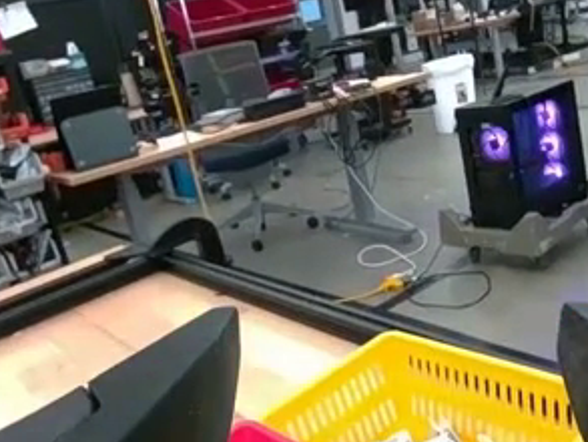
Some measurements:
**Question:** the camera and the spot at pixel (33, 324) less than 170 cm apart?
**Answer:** yep

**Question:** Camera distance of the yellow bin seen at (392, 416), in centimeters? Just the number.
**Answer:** 39.7

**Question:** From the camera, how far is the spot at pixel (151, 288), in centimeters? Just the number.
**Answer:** 76.9

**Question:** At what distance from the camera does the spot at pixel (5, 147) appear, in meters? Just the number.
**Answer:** 2.261

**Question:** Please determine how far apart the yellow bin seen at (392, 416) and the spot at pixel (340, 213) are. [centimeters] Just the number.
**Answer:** 342.7

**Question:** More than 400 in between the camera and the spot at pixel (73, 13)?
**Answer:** nope

